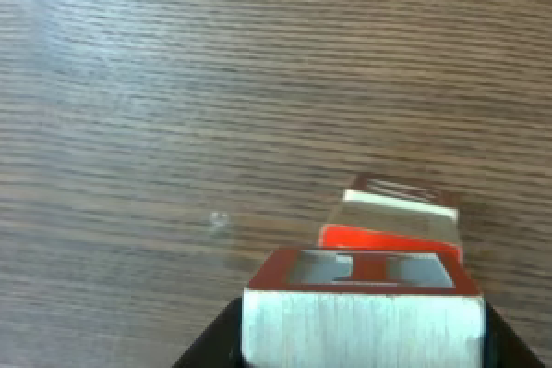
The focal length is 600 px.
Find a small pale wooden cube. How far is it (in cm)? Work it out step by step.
Position in the image: (364, 318)
Edge pixels: (242, 345), (482, 345)
Size in the image = 482 - 242 = 240 px
Real size ≈ 3.1 cm
Distance from the camera = focal length · real size / size in the image = 600 · 3.1 / 240 = 7.8 cm
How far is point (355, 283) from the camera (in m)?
0.08
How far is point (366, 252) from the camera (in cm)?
9.8
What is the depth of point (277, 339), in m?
0.08
